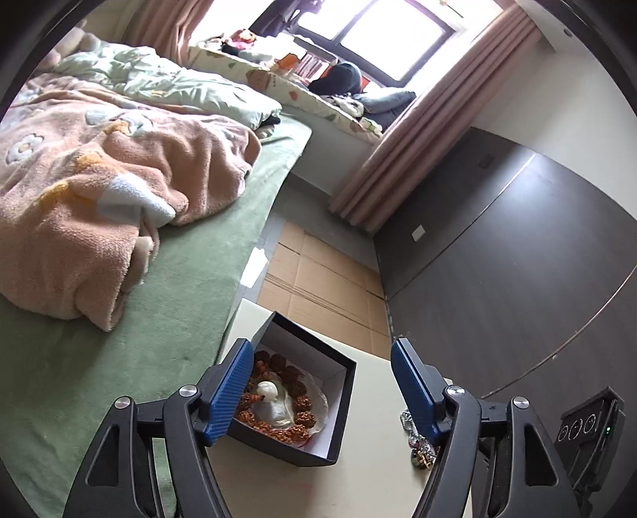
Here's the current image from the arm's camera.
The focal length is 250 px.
depth from camera for the spot at x=361, y=281
(in millimetres) A rough figure will do. Don't use digits.
One thousand three hundred forty-five millimetres.

For this photo, is the spot at x=147, y=391 or the bed at x=167, y=318 closer to the camera?
The spot at x=147, y=391.

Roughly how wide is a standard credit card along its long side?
About 8.6 cm

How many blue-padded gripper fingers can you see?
Two

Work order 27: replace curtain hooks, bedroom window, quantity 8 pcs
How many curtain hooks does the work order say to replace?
8 pcs

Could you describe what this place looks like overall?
It's a bedroom seen from above a pale table, with a bed on the left covered in green bedding and a fluffy pinkish blanket. A bright window with pinkish-brown curtains sits above a ledge piled with clothes and other things, and dark panelled furniture stands on the right. An open dark box holding reddish-brown beads rests on the table between two gripper fingers.

